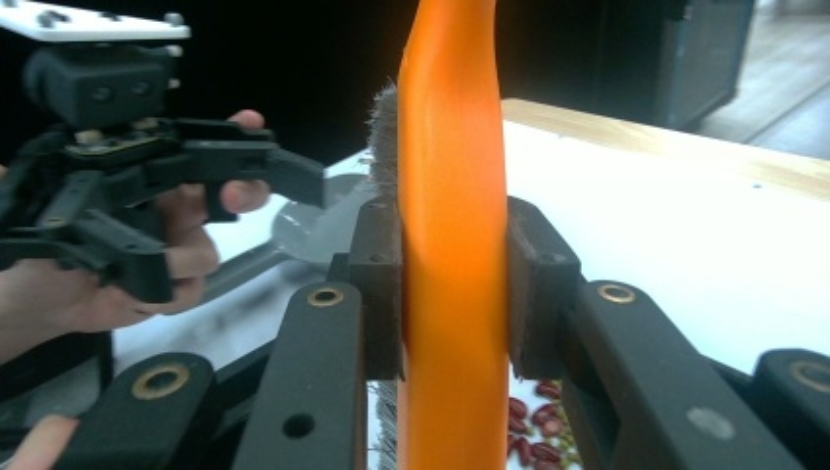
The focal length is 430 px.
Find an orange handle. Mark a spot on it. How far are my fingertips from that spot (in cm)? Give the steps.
Where the fingertips would meet: at (447, 259), depth ≈ 11.2 cm
Orange handle: at (451, 171), depth ≈ 8.2 cm
Forward = object depth - fingertip depth = 8.2 - 11.2 = -3.0 cm
Right of the fingertips ≈ -0.2 cm
Down from the fingertips ≈ -1.9 cm
Distance = sqrt(forward^2 + right^2 + down^2) = sqrt((-3.0)^2 + (-0.2)^2 + (-1.9)^2) = 3.6 cm
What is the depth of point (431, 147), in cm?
8.1
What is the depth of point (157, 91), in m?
0.218
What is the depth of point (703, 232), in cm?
32.0
